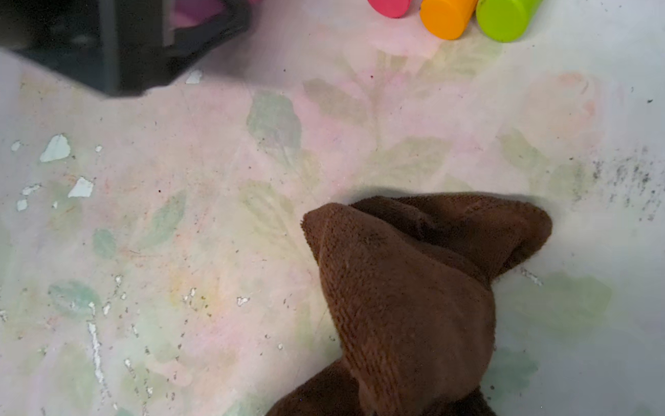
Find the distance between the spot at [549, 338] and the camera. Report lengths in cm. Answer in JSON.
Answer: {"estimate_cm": 14.7}
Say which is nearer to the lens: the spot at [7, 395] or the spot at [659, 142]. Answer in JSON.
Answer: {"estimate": "spot at [659, 142]"}
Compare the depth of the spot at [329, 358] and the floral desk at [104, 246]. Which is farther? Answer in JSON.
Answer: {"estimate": "floral desk at [104, 246]"}
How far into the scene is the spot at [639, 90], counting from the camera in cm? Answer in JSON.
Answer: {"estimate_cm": 16.0}
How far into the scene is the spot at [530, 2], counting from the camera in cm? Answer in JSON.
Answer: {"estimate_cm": 16.8}
